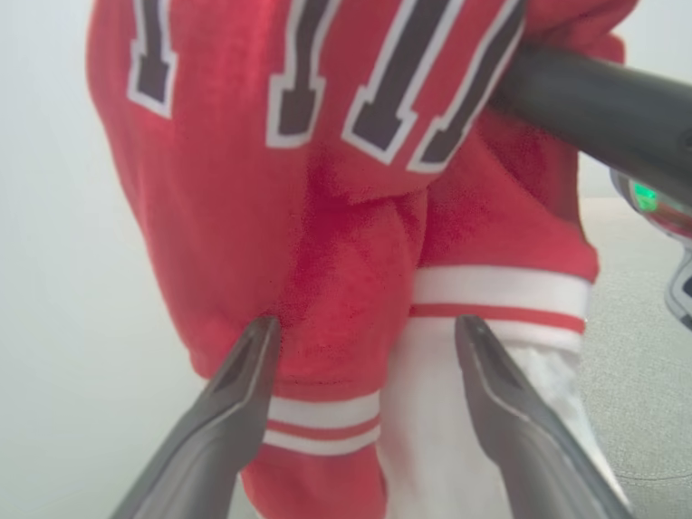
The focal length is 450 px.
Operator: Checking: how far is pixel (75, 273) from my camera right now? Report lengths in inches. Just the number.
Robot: 24.2
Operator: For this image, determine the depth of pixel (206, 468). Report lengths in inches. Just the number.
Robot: 2.6
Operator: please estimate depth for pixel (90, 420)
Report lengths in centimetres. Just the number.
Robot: 64.6
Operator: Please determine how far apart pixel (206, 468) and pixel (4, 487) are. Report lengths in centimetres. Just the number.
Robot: 69.4
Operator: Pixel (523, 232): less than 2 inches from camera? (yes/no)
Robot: no
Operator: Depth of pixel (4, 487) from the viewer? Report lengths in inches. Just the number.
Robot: 22.2
